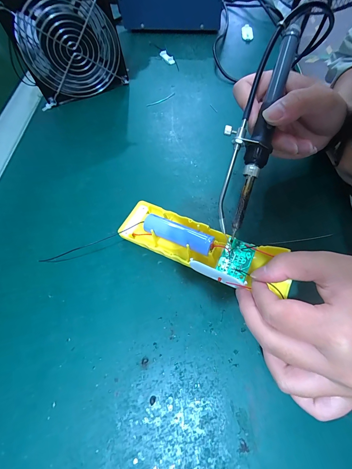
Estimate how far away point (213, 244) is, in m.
0.202
